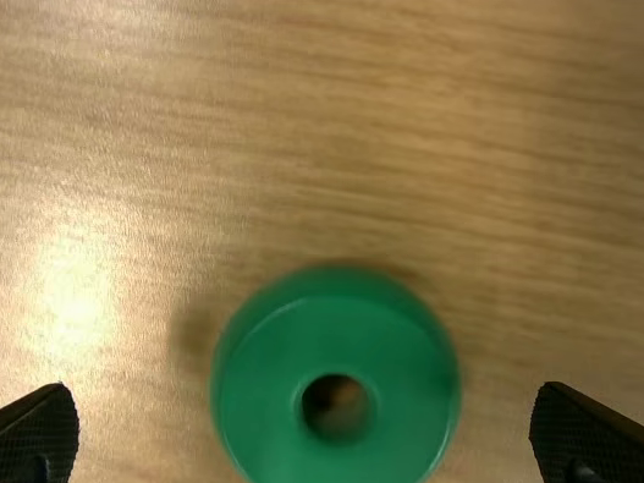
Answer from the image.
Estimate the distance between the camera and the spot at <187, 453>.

5 inches

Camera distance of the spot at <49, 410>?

3 inches

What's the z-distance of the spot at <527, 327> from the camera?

5 inches

